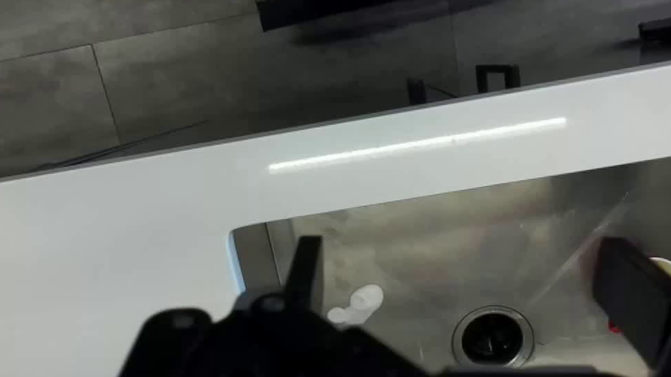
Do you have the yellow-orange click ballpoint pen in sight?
no

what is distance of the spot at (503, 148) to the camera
47.8 centimetres

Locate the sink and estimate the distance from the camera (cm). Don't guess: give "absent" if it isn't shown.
(400, 238), 68.5 centimetres

